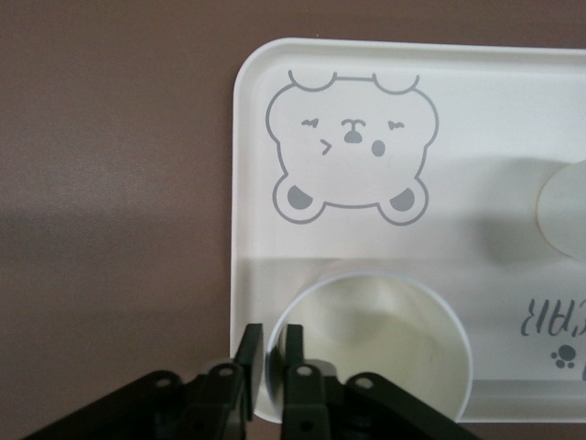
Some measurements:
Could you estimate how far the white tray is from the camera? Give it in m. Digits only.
0.214
